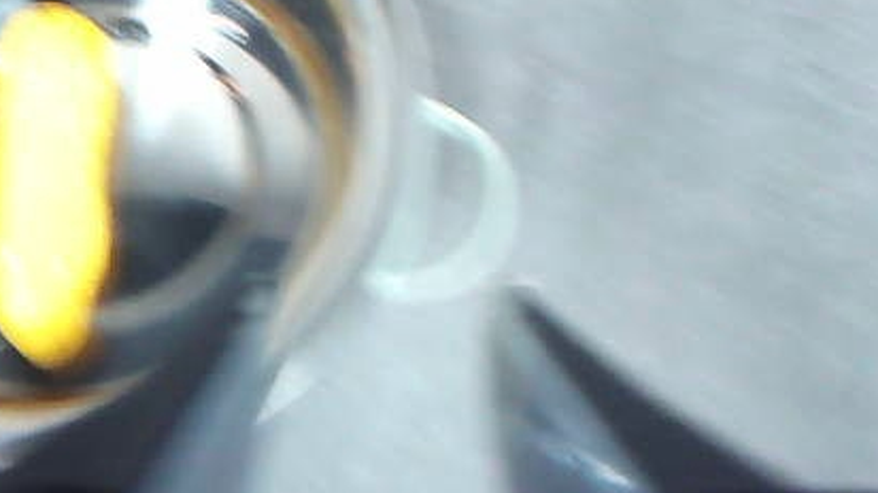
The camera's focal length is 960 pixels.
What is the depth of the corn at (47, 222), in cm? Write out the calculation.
True size ≈ 13.8 cm
Edge pixels: (40, 368), (59, 5)
Size in the image = sqrt((59 - 40)^2 + (368 - 5)^2) = 363 px
Distance = focal length * true size / size in the image = 960 * 13.8 / 363 = 36.5 cm
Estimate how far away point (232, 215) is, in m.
0.415
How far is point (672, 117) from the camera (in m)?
0.505
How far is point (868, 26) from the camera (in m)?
0.540
